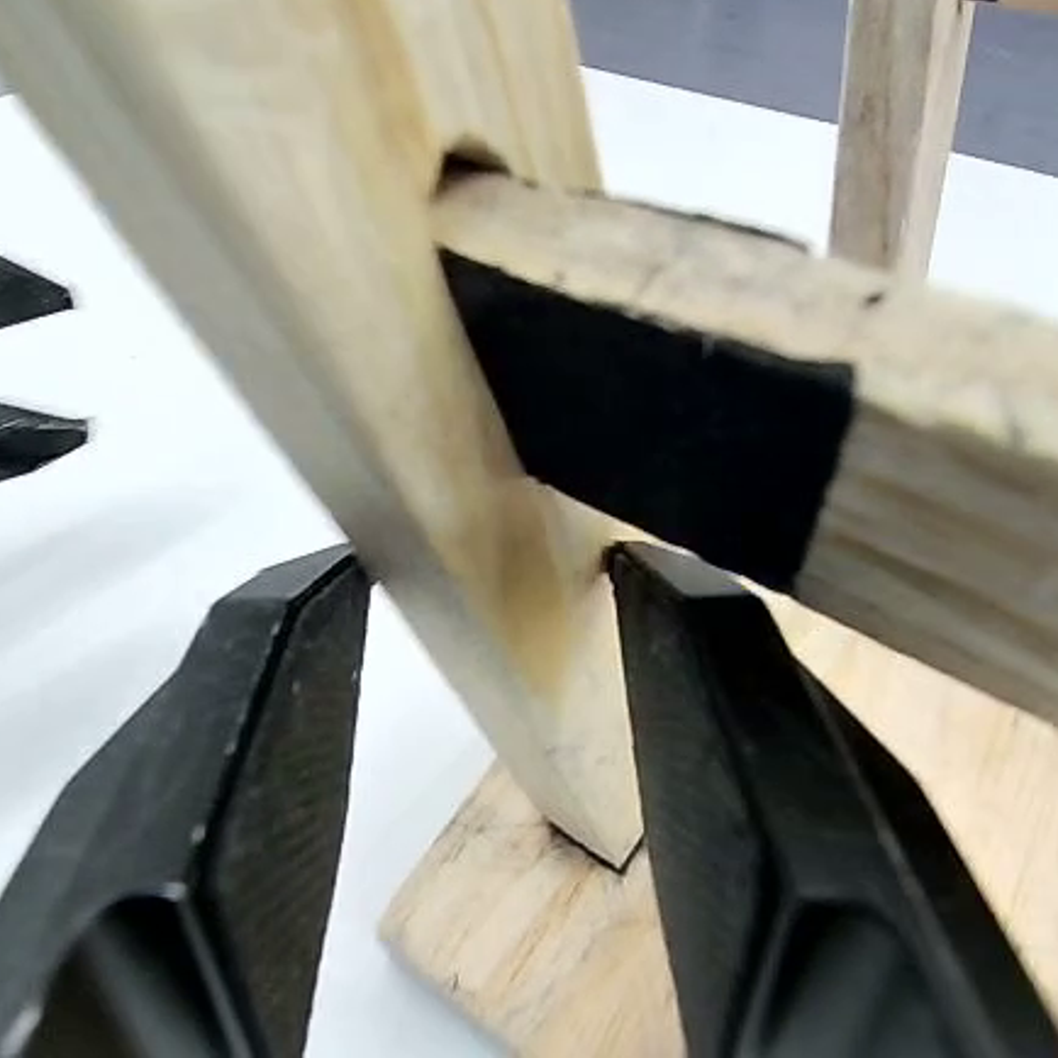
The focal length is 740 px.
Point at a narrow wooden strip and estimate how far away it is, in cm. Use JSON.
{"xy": [1056, 508], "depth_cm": 4.7}
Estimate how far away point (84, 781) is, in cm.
6.0
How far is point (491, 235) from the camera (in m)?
0.061
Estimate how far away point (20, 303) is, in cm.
20.6
